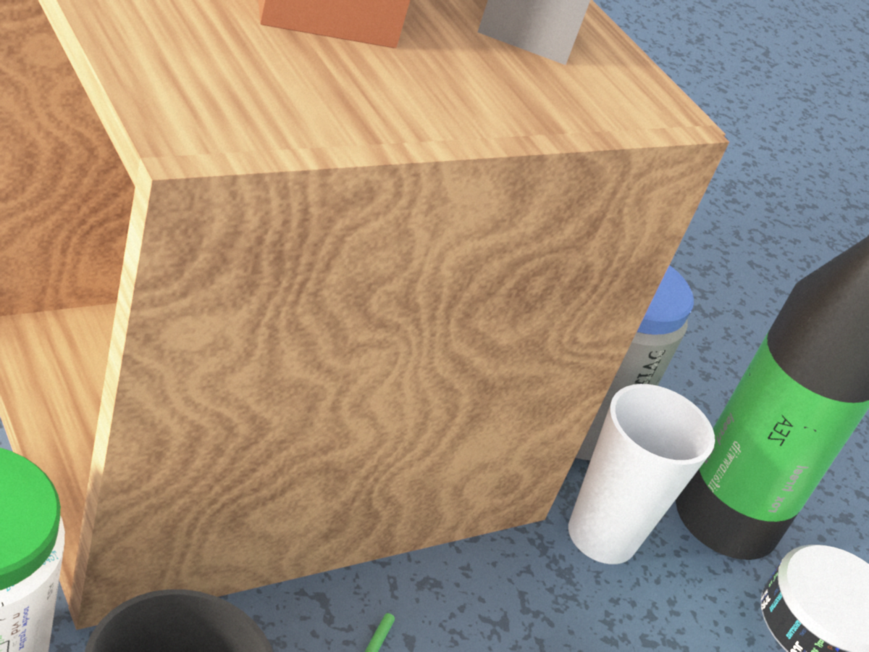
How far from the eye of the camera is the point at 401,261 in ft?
2.09

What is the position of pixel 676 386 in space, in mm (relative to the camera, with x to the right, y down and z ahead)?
(184, 46, 1021)

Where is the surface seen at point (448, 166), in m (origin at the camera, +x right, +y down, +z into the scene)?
(0.006, -0.072, 0.608)

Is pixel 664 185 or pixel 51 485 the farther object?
pixel 664 185

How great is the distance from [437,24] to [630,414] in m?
0.28

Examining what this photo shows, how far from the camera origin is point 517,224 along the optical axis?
65.8cm

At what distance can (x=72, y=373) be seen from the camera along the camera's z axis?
84.1 centimetres

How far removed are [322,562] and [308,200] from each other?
283mm

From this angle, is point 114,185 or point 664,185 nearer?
point 664,185

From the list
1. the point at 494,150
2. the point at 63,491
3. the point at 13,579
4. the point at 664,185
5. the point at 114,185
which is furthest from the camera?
the point at 114,185

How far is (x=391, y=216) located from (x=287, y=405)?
0.12 meters

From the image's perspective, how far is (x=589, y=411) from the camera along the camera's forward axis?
81.0 centimetres

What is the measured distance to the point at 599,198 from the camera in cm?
67.4

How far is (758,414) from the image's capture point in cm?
83.6

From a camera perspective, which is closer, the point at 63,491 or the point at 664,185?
the point at 664,185

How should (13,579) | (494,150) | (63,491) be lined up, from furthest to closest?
(63,491) > (494,150) > (13,579)

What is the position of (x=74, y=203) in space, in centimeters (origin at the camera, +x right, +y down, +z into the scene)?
(-22.1, -7.6, 82.7)

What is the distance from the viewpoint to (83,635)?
0.72 metres

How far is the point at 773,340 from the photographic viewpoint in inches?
32.43

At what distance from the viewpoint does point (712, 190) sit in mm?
1259

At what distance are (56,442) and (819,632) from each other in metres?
0.48

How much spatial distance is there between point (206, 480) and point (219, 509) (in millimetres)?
28

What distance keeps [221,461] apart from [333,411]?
6.2 centimetres
